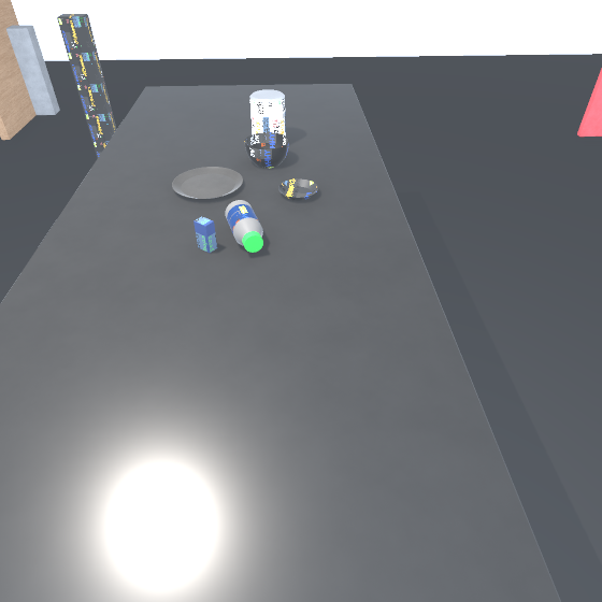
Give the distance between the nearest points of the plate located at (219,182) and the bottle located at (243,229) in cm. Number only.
9
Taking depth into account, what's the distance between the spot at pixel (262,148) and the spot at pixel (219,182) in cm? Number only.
15
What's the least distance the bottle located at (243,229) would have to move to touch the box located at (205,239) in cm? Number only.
3
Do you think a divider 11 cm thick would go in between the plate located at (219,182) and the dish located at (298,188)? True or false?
false
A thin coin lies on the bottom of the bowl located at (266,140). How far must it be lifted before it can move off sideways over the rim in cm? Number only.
4
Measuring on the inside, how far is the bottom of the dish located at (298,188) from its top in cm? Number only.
1
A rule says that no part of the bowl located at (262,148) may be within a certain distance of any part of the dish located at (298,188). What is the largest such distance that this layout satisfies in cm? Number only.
7
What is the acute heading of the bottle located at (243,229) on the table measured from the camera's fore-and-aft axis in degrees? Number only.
19
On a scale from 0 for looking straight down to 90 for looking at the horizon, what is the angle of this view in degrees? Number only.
50
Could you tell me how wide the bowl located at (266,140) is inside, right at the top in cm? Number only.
9
